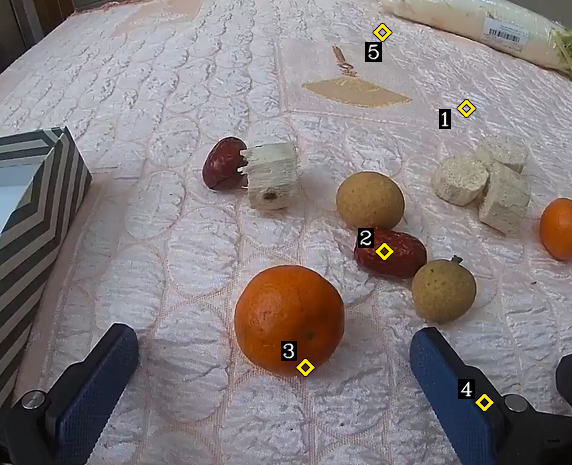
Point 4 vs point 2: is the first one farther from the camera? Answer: No.
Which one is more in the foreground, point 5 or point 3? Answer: Point 3.
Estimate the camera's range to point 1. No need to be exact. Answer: 0.21 meters.
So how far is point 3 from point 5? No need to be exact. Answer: 0.34 meters.
